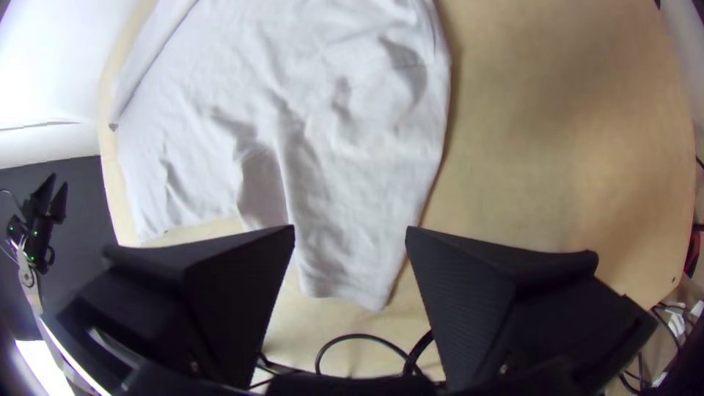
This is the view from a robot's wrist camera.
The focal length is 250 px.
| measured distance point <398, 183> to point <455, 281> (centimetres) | 10.9 |
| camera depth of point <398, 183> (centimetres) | 17.5 |
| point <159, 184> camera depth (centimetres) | 31.0 |
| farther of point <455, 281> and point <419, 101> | point <419, 101> |
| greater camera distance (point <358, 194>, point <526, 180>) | point <358, 194> |
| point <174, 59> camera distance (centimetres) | 26.9 |
